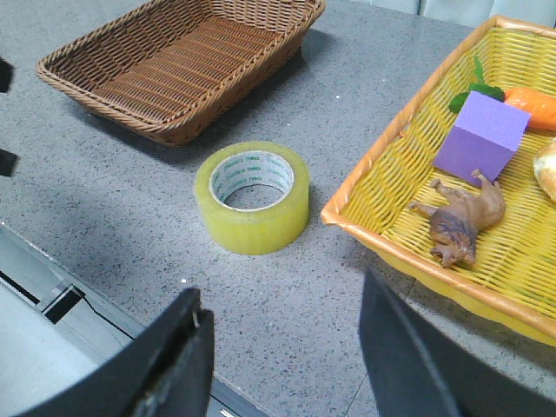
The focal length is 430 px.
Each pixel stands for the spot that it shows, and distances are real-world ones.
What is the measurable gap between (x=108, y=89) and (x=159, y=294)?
0.331 meters

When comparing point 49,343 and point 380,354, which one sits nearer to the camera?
point 380,354

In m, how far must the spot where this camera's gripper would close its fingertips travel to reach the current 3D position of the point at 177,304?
0.031

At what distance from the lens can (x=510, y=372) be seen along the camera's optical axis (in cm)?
32.4

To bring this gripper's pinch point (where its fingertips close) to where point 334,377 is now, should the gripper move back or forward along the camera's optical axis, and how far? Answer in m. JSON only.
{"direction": "forward", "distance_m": 0.212}

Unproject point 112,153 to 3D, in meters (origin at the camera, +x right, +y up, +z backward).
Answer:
(-0.196, 0.054, -0.517)

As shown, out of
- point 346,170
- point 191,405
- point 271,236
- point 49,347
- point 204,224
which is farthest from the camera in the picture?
point 49,347

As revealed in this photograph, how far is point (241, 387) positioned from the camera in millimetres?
327

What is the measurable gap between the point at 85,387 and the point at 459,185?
428 mm

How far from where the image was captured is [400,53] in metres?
0.630

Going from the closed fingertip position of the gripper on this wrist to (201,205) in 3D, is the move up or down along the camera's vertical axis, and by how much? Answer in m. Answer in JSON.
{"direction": "up", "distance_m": 0.026}

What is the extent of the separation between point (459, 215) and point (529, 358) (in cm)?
12.0

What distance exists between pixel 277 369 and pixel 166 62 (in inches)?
18.47

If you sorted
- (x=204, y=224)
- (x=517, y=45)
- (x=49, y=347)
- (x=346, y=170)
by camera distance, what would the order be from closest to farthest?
(x=204, y=224) < (x=346, y=170) < (x=517, y=45) < (x=49, y=347)

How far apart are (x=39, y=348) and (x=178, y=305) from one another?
1363 millimetres

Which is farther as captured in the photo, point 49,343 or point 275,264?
point 49,343

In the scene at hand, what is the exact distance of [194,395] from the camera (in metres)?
0.098

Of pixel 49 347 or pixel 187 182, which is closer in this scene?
pixel 187 182

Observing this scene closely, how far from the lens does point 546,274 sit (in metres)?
0.365

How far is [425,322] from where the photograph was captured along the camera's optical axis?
8.9 centimetres

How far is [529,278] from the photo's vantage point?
14.30 inches

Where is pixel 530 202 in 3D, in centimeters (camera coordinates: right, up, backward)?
(24.7, -0.4, -41.8)

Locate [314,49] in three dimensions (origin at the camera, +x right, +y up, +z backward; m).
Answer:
(0.060, 0.226, -0.649)

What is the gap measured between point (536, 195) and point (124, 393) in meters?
0.454

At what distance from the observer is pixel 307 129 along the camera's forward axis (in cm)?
52.7

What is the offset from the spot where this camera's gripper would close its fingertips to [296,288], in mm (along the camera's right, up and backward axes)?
(16, -49, -265)

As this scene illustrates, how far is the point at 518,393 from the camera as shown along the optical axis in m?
0.064
